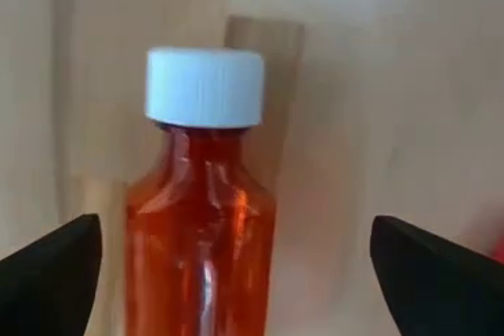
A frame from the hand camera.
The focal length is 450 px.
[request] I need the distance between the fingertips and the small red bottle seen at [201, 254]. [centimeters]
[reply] 1 cm
